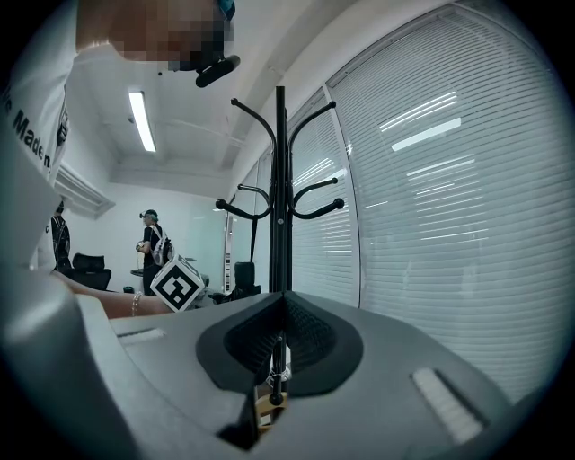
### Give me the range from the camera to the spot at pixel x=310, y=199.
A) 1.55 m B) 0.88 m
B) 0.88 m

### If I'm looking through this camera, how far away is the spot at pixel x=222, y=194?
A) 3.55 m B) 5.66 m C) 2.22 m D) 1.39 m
A) 3.55 m

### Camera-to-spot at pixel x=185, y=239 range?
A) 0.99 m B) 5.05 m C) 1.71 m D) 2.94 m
D) 2.94 m

